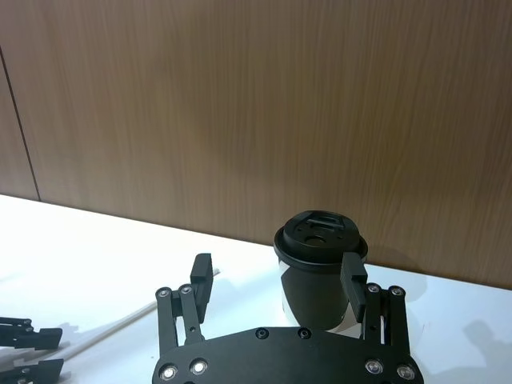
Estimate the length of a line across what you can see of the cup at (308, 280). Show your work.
Actual size ~ 11.0 cm
Edges: (295, 318), (331, 213)
Apparent size = sqrt((331 - 295)**2 + (318 - 213)**2) = 111 px
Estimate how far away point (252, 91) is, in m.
0.403
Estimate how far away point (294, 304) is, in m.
0.303
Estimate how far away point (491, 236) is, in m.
0.377
